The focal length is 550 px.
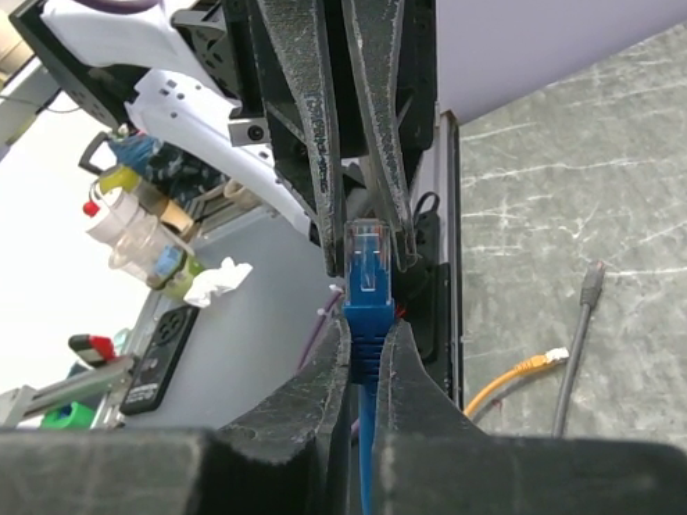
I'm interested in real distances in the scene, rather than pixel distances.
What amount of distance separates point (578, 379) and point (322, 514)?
1.283ft

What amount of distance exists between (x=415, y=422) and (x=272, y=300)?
65.4 centimetres

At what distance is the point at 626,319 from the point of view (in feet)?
1.334

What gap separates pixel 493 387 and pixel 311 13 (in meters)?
0.352

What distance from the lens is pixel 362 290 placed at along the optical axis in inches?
5.50

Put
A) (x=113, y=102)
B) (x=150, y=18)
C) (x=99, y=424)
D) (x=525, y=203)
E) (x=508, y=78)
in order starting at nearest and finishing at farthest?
(x=150, y=18) → (x=113, y=102) → (x=525, y=203) → (x=508, y=78) → (x=99, y=424)

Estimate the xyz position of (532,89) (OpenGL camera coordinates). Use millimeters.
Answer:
(250, 222, -705)

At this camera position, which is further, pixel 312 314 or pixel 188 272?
pixel 188 272

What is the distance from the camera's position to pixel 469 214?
23.57 inches

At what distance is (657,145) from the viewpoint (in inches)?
19.45

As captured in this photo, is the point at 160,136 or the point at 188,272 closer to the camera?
the point at 160,136

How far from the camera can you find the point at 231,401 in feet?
2.117

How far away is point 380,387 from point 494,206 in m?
0.517

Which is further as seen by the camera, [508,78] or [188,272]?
[188,272]

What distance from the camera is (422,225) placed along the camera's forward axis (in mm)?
614

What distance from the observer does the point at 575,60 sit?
2.181 feet

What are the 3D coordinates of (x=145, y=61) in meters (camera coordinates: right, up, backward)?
(-0.140, 0.139, -0.401)

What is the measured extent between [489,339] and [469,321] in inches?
1.27

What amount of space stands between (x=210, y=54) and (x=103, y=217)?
557 millimetres

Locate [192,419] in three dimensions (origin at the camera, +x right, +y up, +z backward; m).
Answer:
(-0.181, -0.196, -0.671)

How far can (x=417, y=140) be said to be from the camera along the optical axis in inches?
7.75

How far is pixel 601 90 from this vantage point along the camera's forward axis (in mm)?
590

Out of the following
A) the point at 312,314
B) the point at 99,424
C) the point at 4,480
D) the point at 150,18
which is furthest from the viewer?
the point at 99,424
